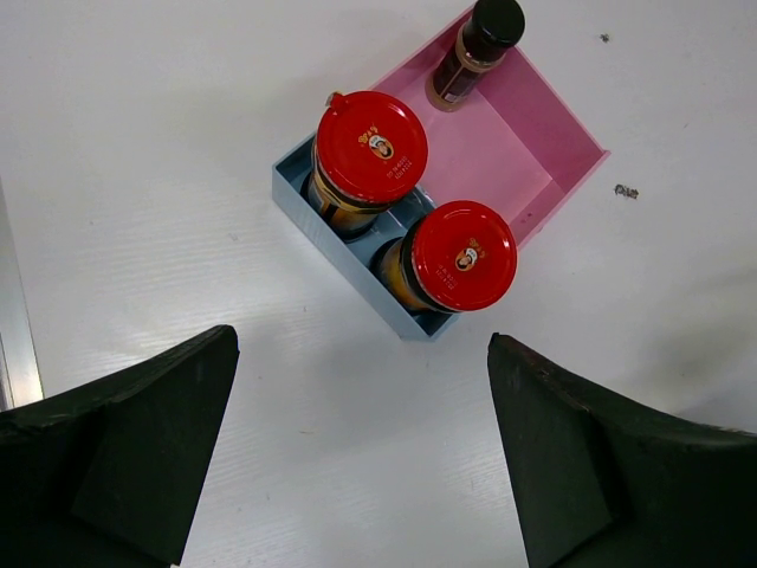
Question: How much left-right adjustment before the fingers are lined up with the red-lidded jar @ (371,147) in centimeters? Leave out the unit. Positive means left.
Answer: -0.1

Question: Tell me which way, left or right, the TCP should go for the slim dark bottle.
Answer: right

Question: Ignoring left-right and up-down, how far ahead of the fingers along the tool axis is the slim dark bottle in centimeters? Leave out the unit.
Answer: 27.0

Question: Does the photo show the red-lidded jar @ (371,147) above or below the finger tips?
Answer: above

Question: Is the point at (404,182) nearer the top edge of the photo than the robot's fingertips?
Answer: yes

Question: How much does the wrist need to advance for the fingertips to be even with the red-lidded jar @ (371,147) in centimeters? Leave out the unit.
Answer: 14.6

